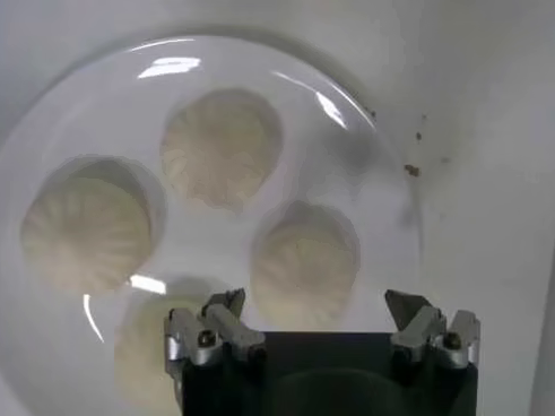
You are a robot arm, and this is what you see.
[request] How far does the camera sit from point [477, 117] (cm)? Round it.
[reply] 31 cm
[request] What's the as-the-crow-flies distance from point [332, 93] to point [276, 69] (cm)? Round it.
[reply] 5 cm
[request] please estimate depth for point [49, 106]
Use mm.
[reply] 262 mm
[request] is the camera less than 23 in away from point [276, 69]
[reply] yes
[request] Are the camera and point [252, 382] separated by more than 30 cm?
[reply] no
